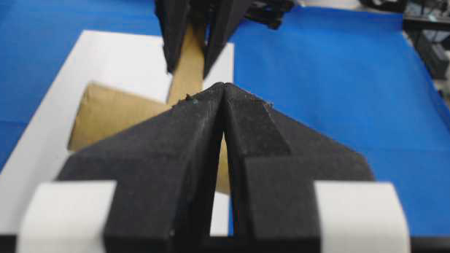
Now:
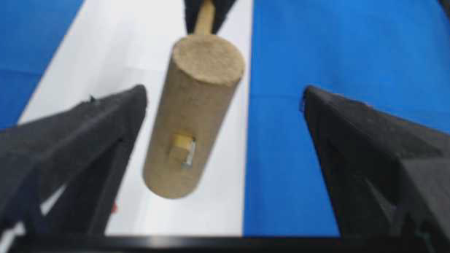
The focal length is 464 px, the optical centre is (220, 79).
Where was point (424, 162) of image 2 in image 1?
on the gripper
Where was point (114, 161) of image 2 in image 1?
on the gripper
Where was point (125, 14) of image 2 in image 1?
[111, 64]
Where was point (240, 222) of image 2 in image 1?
out of view
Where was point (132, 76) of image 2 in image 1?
hidden
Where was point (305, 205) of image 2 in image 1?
hidden
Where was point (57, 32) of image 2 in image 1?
[43, 83]
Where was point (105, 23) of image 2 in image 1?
[90, 74]
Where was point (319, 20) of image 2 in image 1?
[299, 66]
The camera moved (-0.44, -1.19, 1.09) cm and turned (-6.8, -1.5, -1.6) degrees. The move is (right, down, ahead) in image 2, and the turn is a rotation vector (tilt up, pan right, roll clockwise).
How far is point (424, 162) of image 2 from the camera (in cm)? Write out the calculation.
In image 1: it moves with the camera, so can't triangulate
Depth ≈ 9.2 cm
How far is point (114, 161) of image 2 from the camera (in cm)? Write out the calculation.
In image 1: it moves with the camera, so can't triangulate
Depth ≈ 13.9 cm
